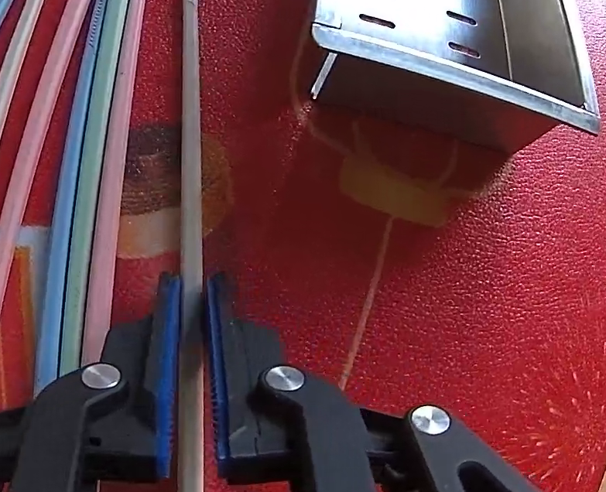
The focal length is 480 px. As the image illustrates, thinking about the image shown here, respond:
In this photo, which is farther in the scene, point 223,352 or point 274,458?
point 223,352

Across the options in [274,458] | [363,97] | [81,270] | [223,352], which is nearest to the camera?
[274,458]

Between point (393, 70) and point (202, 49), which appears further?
point (202, 49)

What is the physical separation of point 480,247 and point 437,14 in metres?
0.092

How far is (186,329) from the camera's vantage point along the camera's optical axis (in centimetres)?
12.6

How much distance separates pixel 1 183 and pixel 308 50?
112 millimetres

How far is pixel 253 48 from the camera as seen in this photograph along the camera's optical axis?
0.151 meters

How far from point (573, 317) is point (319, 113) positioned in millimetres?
123

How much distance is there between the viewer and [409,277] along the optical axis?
0.487ft

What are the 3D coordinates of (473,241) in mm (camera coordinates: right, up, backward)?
(58, 0, -156)

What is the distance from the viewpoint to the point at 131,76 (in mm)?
136

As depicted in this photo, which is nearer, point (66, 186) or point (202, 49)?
point (66, 186)

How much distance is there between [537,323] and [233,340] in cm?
11.5

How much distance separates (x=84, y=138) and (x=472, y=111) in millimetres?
120

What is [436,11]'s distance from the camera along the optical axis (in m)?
0.171

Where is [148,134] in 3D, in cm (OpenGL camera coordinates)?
(-4.7, 3.4, -13.8)

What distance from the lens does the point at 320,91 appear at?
145mm

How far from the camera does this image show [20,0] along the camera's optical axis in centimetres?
13.4

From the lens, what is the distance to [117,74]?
135 millimetres

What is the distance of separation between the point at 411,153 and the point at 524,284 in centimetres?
6.3

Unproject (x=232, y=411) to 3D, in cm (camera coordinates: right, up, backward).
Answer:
(-1.1, -3.0, -8.2)

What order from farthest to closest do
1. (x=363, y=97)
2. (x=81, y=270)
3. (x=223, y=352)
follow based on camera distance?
(x=363, y=97)
(x=81, y=270)
(x=223, y=352)

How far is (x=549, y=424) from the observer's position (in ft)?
0.498
